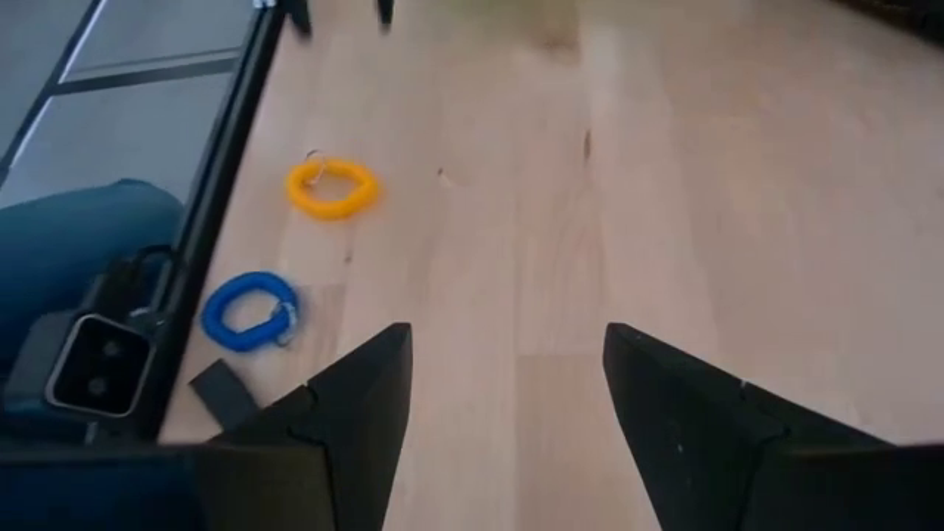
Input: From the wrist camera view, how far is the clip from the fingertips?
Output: 0.191 m
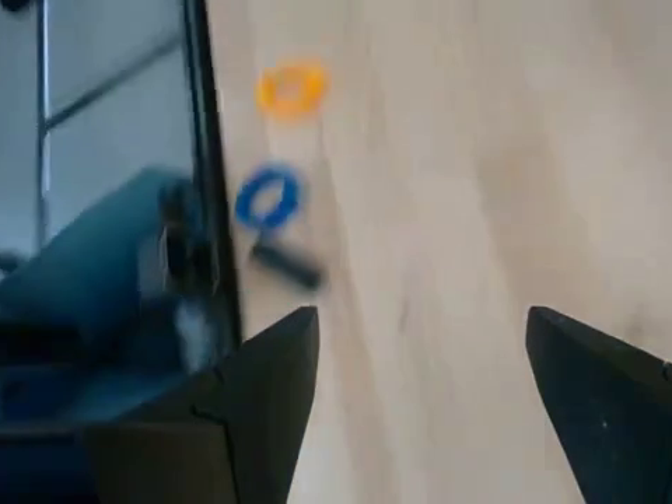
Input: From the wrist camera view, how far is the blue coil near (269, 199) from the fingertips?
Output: 0.255 m
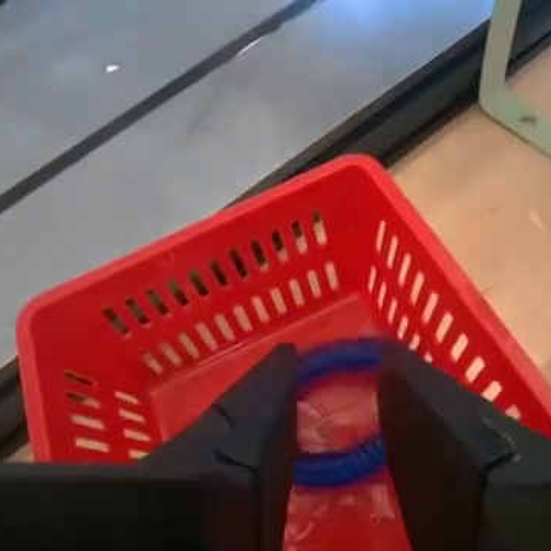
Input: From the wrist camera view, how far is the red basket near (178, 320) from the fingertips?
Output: 0.068 m
